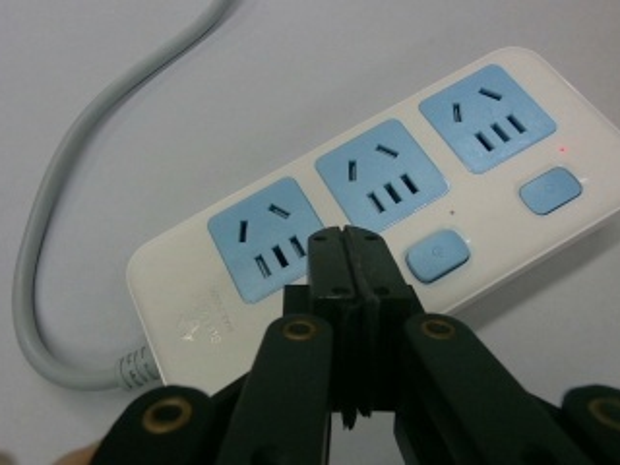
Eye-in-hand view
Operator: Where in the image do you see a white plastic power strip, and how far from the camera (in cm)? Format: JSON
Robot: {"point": [382, 206], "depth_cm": 13.7}
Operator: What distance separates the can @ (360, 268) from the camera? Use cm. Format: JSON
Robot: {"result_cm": null}
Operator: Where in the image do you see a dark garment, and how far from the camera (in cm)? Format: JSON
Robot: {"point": null, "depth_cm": null}
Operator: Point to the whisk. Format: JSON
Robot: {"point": null}
